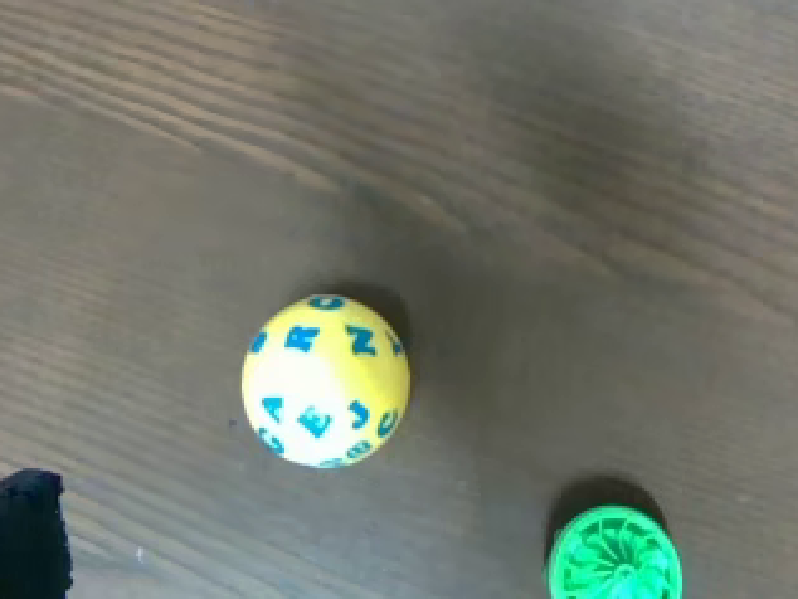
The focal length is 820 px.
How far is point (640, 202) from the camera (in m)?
0.400
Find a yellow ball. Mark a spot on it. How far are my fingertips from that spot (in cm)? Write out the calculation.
Where the fingertips would meet: pixel (437, 517), depth ≈ 9.5 cm
Yellow ball: pixel (325, 386), depth ≈ 29.7 cm
Forward = object depth − fingertip depth = 29.7 − 9.5 = 20.2 cm
Right of the fingertips ≈ -4.3 cm
Down from the fingertips ≈ 2.4 cm
Straight-line distance = √(forward² + right² + down²) = √(20.2² + (-4.3)² + 2.4²) = 20.8 cm
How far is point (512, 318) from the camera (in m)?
0.375
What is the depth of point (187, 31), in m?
0.422
